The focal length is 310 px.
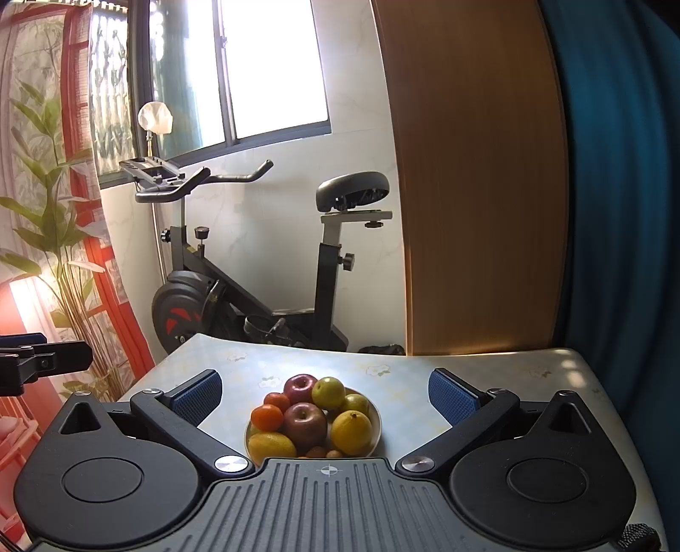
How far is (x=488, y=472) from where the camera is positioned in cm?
4.9

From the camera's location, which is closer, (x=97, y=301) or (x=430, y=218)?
(x=430, y=218)

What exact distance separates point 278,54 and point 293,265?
95.9 cm

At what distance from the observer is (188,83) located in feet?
4.016

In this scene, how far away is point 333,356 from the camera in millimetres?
637

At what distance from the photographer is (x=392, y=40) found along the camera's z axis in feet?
1.288

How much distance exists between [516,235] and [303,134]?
92.3 cm

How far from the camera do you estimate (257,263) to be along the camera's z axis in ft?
4.424

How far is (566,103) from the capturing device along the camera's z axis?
0.352m

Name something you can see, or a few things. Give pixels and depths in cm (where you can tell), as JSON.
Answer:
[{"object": "bowl", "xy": [375, 418]}, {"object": "top red apple", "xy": [299, 387], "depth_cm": 46.9}, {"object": "desk", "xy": [407, 377], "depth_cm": 53.7}]

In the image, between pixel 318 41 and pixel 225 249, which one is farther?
pixel 225 249

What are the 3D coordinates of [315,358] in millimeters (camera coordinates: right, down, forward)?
(-23, 125, 636)

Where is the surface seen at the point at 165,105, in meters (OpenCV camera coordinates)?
(-0.803, -0.954, 1.219)

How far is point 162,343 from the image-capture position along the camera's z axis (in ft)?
4.274

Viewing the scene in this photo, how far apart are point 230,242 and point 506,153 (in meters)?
1.172

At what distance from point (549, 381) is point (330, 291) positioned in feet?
2.229

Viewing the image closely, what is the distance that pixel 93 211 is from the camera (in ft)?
2.472

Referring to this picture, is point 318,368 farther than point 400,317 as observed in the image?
No
